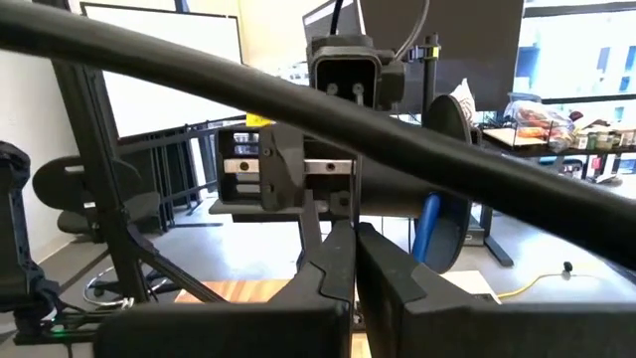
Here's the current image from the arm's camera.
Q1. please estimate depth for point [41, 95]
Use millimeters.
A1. About 2478 mm.

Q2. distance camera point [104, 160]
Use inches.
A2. I'd estimate 21.5 in.

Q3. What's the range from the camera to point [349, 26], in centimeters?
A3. The depth is 89.2 cm.

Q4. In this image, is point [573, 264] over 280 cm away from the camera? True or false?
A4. false

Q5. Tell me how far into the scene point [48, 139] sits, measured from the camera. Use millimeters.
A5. It's 2518 mm away.

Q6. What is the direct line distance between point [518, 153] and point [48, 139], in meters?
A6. Somewhere around 3.412 m.

